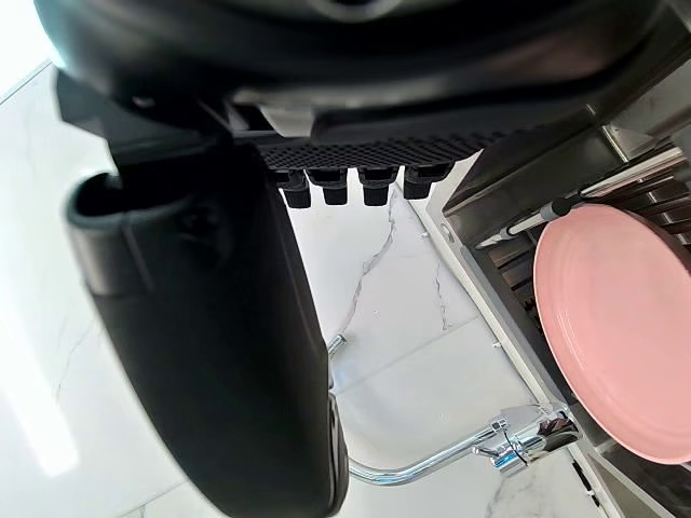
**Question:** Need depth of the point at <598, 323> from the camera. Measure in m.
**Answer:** 0.291 m.

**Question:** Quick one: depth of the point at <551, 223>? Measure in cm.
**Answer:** 28.2 cm.

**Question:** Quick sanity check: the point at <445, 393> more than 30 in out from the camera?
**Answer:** No.

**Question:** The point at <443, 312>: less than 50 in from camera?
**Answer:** Yes.

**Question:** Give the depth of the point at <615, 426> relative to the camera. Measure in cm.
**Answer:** 28.0 cm.

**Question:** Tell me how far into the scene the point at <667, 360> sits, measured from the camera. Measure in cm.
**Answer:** 23.3 cm.

